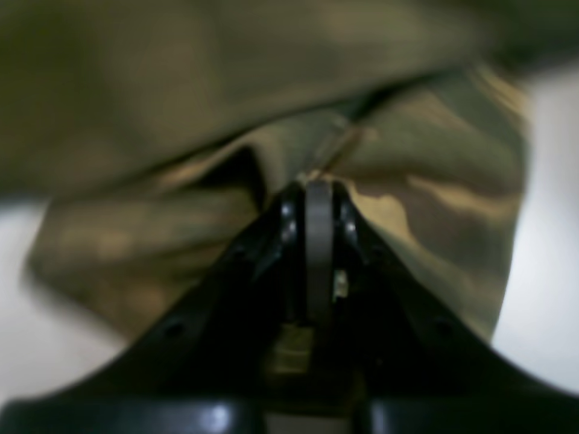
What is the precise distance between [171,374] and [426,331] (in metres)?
0.045

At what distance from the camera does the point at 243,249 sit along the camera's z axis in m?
0.089

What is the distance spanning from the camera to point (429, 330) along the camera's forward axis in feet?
0.195

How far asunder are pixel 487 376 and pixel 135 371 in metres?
0.056

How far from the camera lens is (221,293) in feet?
0.239

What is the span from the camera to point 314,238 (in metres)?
0.095

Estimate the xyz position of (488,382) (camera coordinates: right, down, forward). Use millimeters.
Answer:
(31, 25, 48)

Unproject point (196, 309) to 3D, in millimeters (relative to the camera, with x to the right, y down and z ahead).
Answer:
(-19, 19, 68)

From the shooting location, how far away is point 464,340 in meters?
0.056

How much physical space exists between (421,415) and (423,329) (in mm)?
25

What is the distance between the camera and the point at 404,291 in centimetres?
7.1

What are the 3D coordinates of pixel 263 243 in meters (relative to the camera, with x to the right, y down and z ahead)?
(-0.007, 0.007, 0.091)

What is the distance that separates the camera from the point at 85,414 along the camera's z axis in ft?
0.129

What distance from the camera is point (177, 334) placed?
6.2 centimetres

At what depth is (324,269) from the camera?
0.311ft

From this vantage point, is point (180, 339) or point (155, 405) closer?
point (155, 405)
